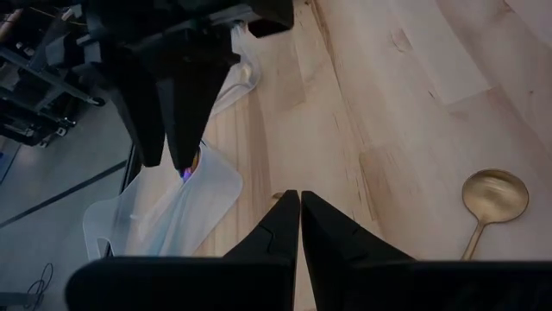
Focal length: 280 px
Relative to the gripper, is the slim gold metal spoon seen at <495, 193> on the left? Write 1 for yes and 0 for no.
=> 0
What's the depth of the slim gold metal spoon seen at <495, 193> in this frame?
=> Approx. 21.2 cm.
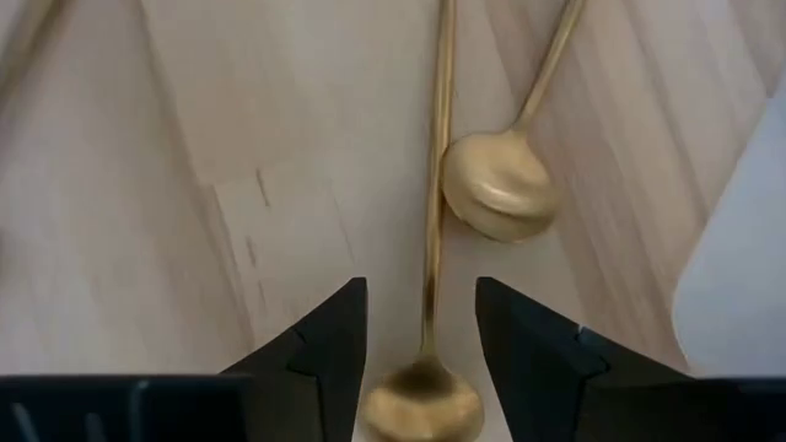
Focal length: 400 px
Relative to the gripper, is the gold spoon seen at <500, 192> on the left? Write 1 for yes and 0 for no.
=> 0
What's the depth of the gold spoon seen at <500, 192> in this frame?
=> Approx. 12.3 cm.
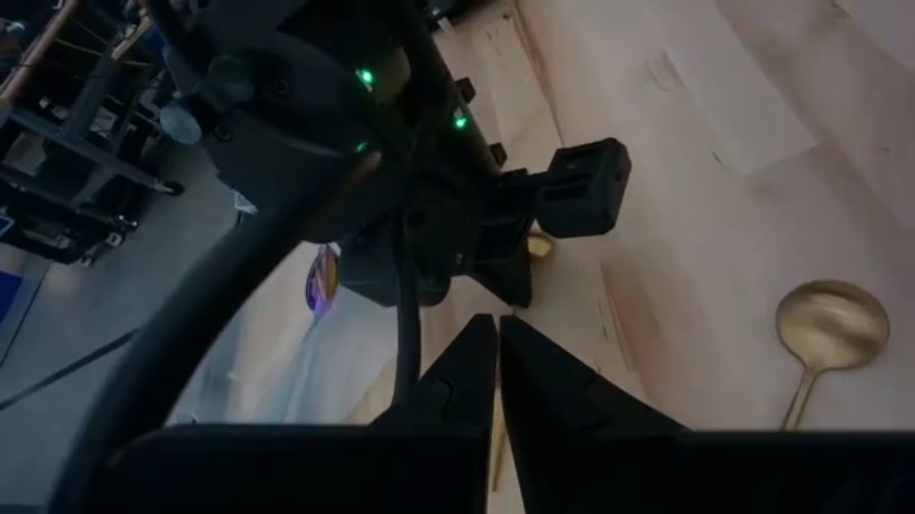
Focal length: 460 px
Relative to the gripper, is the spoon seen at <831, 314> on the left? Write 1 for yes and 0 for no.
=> 0
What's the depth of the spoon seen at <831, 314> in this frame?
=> Approx. 20.5 cm.
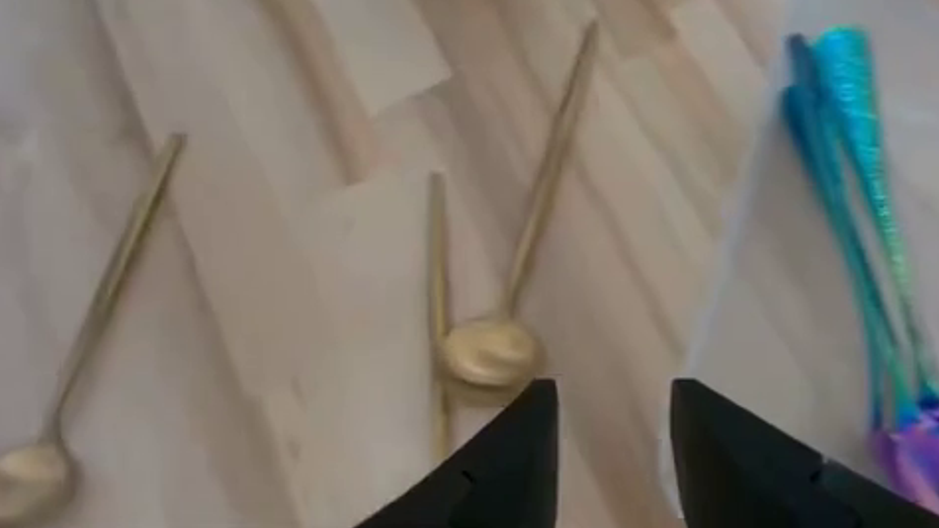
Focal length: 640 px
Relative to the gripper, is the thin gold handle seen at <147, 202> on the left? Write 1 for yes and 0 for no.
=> 1
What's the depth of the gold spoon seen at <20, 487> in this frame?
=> Approx. 23.9 cm.
